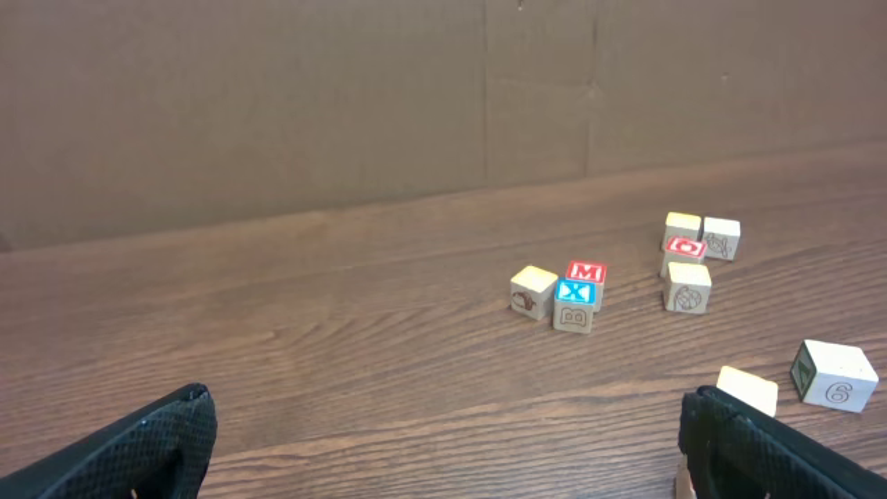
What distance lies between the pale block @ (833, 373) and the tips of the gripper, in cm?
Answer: 30.0 centimeters.
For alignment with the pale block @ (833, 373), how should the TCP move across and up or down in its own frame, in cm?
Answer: Right: 23.8 centimeters; down: 11.5 centimeters.
